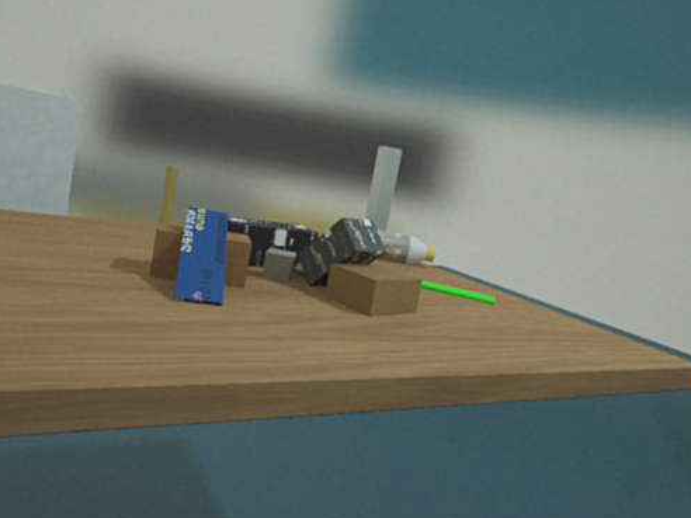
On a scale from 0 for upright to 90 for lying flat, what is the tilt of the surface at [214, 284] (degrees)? 57
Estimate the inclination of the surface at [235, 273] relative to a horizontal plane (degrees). 90
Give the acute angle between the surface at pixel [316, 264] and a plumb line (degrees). 0
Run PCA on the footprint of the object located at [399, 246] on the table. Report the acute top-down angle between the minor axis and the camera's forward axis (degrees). 2
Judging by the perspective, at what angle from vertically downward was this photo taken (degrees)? 81
